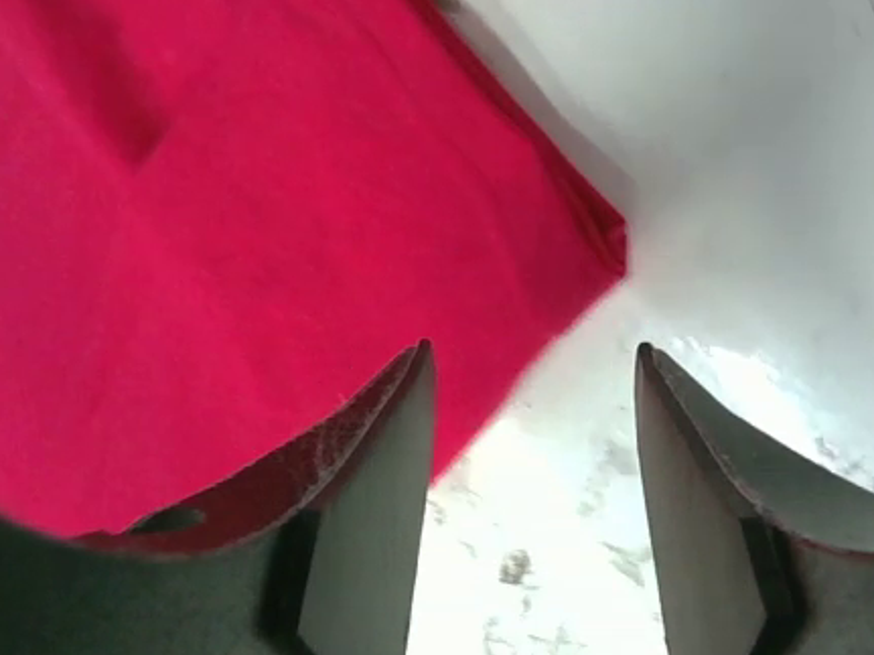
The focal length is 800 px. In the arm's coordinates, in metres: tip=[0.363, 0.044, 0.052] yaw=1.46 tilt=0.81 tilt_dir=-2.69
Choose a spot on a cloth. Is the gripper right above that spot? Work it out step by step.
Cloth: pixel (211, 173)
Spot straight below the gripper: (622, 314)
Offset right in the image ≈ -0.125 m
Offset up in the image ≈ 0.029 m
Image right, in the arm's axes = (cos(yaw), sin(yaw)) = (cos(1.46), sin(1.46)) = (0.111, 0.994)
Image up, in the arm's axes = (-sin(yaw), cos(yaw)) = (-0.994, 0.111)
Move = offset right * image right + offset up * image up = -0.125 * (0.111, 0.994) + 0.029 * (-0.994, 0.111) = (-0.043, -0.121) m
Goal = tip + move = (0.363, 0.044) + (-0.043, -0.121) = (0.320, -0.077) m
Distance to move = sqrt((-0.043)^2 + (-0.121)^2) = 0.128 m
Lined up (within 0.02 m)? 0.128 >= 0.02, so no
